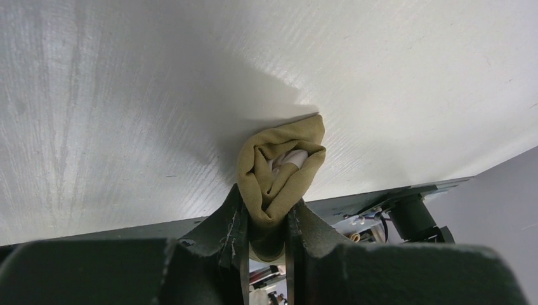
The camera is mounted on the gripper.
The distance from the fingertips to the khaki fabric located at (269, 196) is 3.4 cm.
